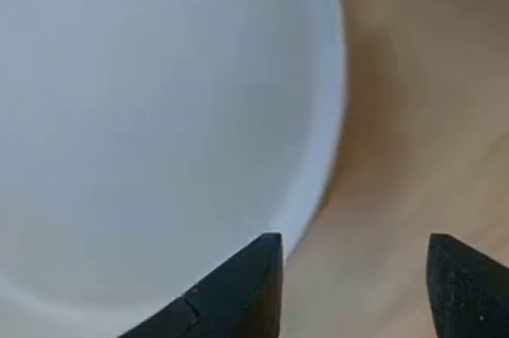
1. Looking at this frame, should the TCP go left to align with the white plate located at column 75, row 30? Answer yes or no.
yes
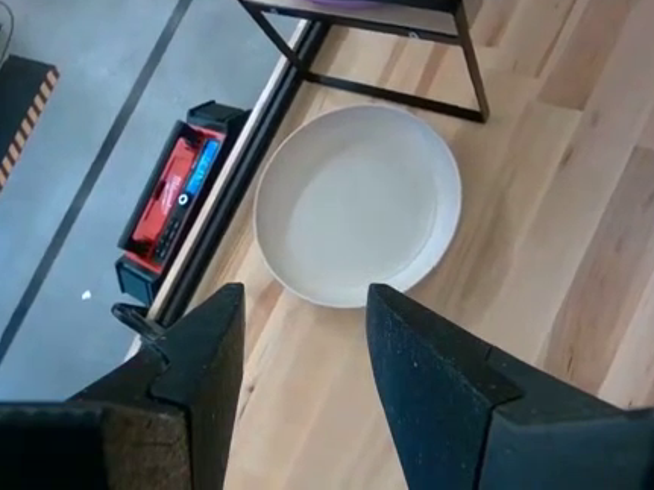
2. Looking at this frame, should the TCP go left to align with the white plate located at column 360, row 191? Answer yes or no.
no
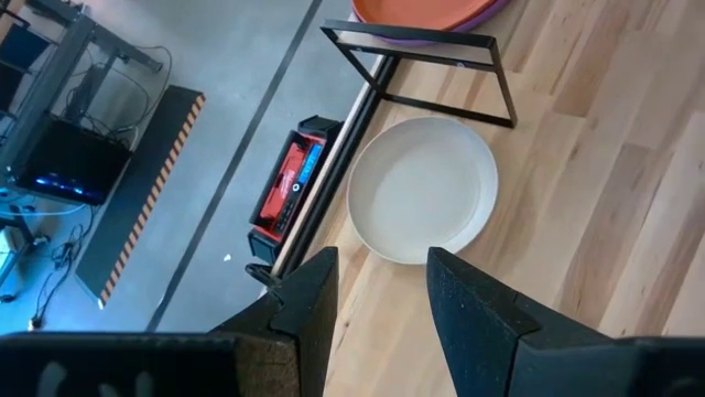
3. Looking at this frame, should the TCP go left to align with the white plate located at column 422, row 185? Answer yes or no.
no
